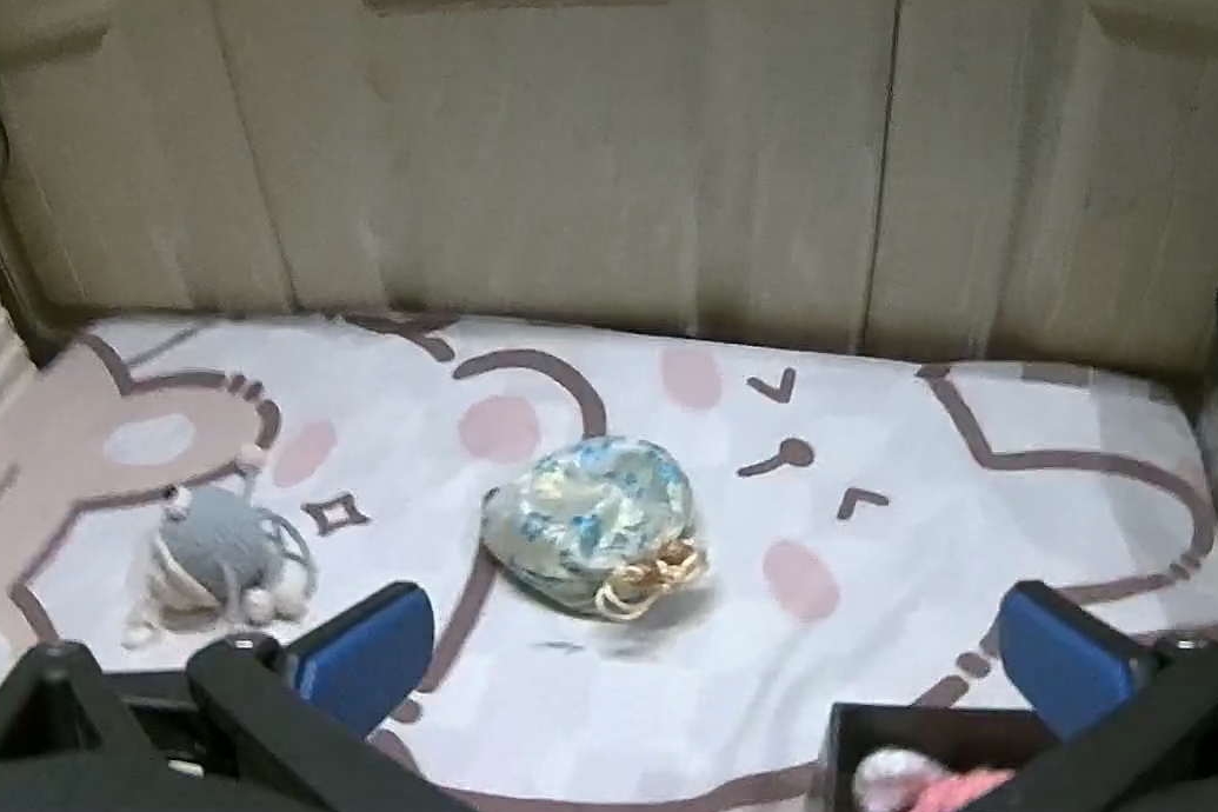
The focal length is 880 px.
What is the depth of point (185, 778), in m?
0.055
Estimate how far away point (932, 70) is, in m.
0.379
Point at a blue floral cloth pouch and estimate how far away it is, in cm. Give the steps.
Position in the image: (597, 525)
Edge pixels: (520, 583), (684, 475)
Size in the image = √((684 − 520)² + (583 − 475)²) = 196 px
Real size ≈ 8.3 cm
Distance = focal length × real size ÷ size in the image = 880 × 8.3 ÷ 196 = 37.3 cm
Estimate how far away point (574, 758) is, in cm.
29.8
